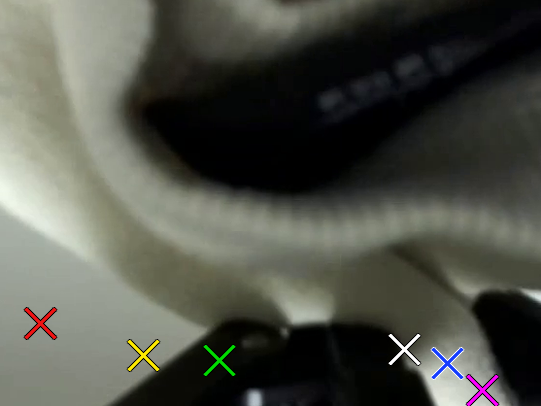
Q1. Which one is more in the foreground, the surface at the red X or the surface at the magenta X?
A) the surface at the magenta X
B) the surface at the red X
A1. A

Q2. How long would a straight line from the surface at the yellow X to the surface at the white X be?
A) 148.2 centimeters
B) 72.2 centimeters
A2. B

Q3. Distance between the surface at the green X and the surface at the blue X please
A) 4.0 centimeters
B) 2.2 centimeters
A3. A

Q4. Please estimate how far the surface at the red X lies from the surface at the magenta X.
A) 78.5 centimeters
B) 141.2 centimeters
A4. A

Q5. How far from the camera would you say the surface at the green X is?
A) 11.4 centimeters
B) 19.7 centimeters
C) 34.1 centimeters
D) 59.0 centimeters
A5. A

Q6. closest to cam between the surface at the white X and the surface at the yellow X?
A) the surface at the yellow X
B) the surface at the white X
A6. B

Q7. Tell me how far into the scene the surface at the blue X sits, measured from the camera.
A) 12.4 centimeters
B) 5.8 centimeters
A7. A

